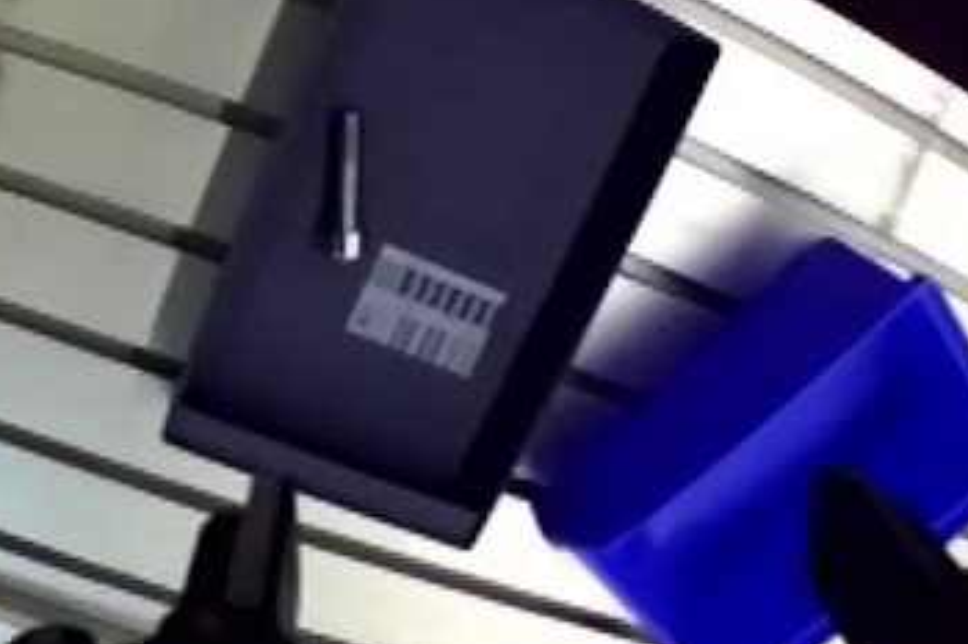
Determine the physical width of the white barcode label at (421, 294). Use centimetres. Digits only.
3.5
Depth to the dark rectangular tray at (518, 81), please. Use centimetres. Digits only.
36.0
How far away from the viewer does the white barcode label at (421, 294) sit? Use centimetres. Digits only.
38.7
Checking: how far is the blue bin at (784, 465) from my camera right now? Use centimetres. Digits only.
42.8
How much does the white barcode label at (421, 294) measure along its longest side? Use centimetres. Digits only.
5.2
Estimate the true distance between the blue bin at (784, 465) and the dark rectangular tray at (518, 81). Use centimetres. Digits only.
20.0
